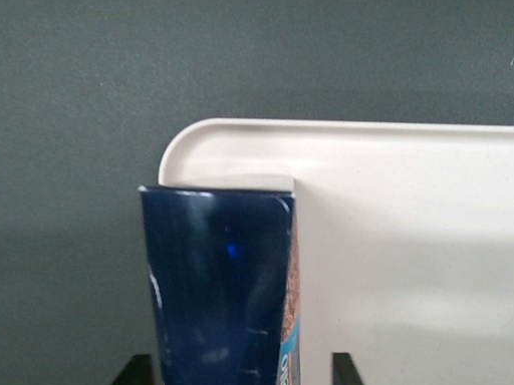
Tool tip up/down in camera frame to the smooth cream-pink tray @ <425, 251>:
up
offset from gripper axis to the cookie box @ <219, 321>:
0.002 metres left, 0.034 metres up
hand lateral shift for the smooth cream-pink tray @ <425, 251>:
0.087 metres right
the smooth cream-pink tray @ <425, 251> forward separation from the fingertips along the gripper's axis:
0.026 metres
